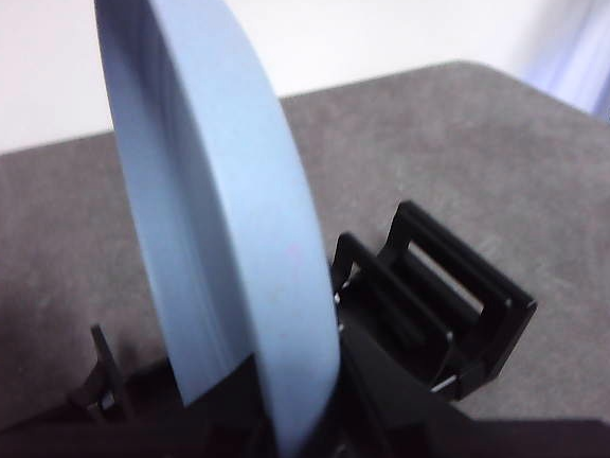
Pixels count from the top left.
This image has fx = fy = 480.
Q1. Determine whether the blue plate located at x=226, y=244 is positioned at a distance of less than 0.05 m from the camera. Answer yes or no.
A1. no

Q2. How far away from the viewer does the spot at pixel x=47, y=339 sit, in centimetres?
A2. 33.5 cm or so.

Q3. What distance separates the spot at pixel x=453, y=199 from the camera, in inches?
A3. It's about 19.4 in away.

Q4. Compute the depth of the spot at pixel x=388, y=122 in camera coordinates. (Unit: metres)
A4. The camera is 0.613 m from the spot at pixel x=388, y=122.

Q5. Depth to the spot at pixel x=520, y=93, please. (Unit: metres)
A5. 0.708 m from the camera.

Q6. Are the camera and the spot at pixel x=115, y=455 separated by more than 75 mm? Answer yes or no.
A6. no

